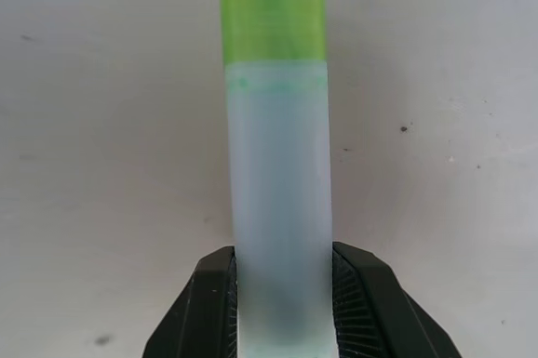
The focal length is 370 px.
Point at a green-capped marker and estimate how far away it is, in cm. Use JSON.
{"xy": [278, 214], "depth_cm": 8.2}
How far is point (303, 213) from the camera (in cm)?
8.3
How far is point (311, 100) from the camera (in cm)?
8.0
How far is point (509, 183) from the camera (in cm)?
13.0
